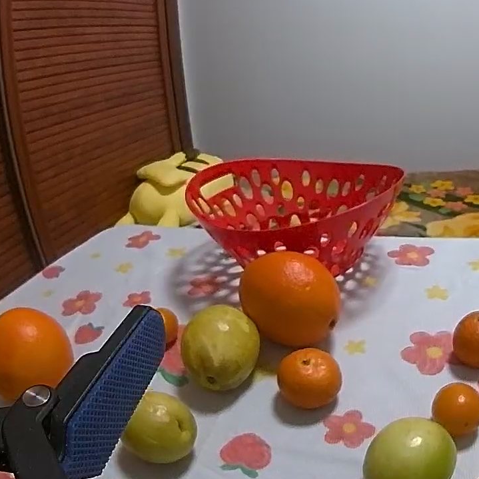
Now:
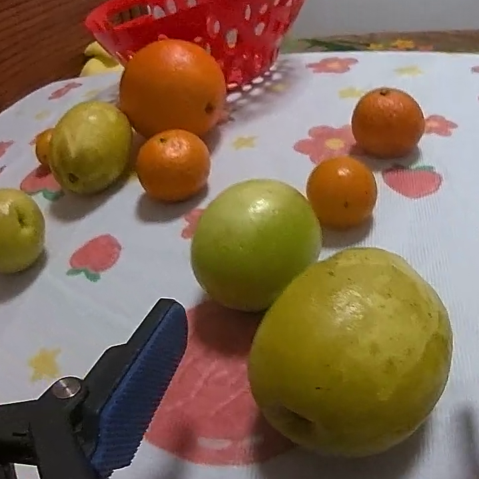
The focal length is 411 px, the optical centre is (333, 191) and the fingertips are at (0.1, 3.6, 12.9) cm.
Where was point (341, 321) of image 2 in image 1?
out of view
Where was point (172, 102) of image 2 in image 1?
[300, 318]
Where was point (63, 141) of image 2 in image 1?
[203, 348]
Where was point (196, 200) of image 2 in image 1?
[330, 407]
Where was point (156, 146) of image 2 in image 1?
[298, 365]
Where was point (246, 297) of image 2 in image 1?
out of view
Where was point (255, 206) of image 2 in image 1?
[414, 441]
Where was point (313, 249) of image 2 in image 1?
[452, 464]
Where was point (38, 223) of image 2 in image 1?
[193, 426]
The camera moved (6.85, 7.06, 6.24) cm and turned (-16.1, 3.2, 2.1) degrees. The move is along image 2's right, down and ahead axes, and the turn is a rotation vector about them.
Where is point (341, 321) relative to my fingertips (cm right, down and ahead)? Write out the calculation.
Same point in image 1: out of view, so can't triangulate
Estimated depth ≈ 9.9 cm
Right of the camera = (x - centre x) · depth / focal length = (341 - 333) · 9.9 / 411 = 0.2 cm
Down from the camera = (y - centre y) · depth / focal length = (321 - 191) · 9.9 / 411 = 3.1 cm
Offset = (right, down, depth) - fingertips = (0.2, 3.1, 9.9) - (0.1, 3.6, 12.9) = (0.1, -0.5, -3.0) cm
Between the fingers? maybe
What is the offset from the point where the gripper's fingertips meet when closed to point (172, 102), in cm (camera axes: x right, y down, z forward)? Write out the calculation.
Same point in image 1: (300, 318)
Lens distortion: too large to triangulate
Estimated depth ≈ 25.8 cm
Right of the camera ≈ -10.9 cm
Down from the camera ≈ -6.0 cm
Offset = (right, down, depth) - fingertips = (-10.9, -6.0, 25.8) - (0.1, 3.6, 12.9) = (-11.0, -9.6, 12.9) cm
Between the fingers? no
